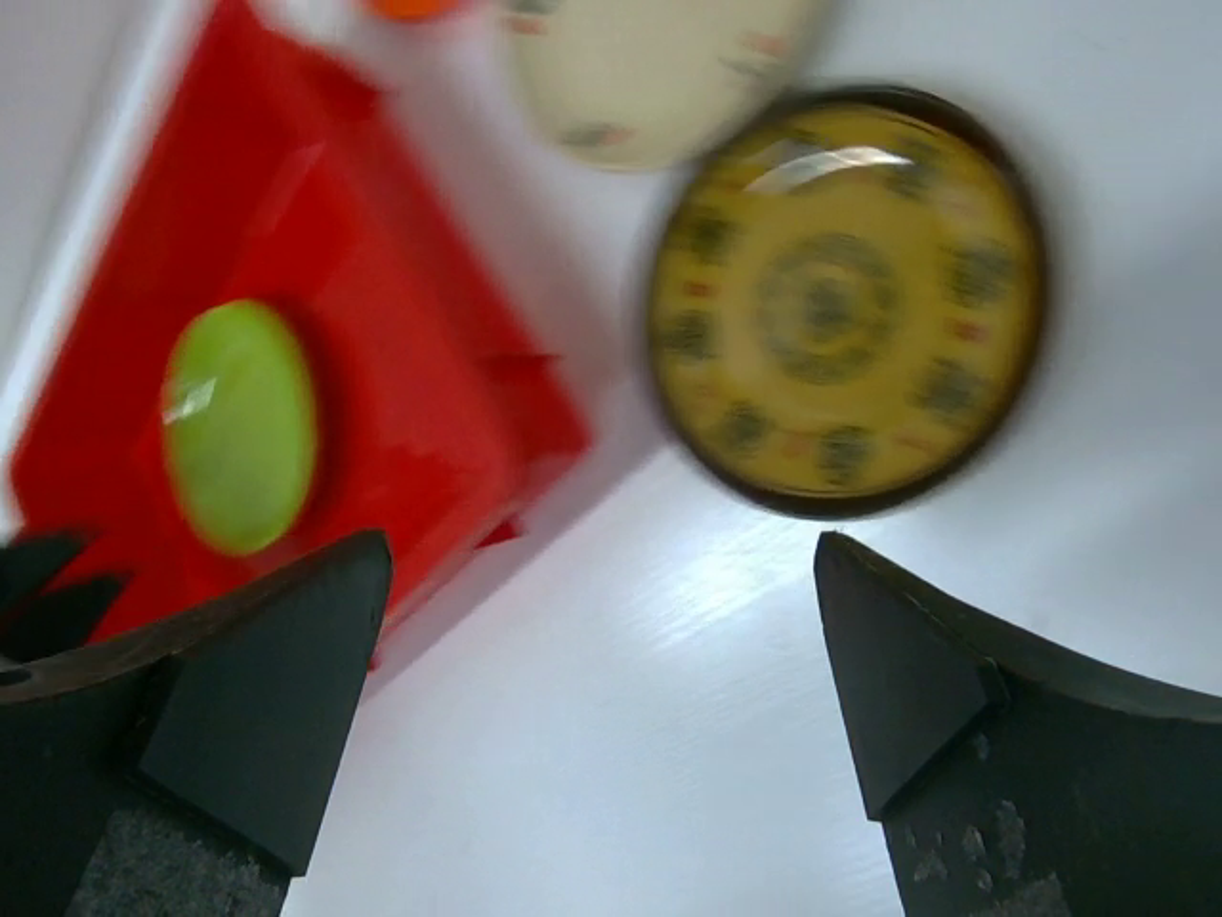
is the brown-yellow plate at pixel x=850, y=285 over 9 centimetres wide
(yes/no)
yes
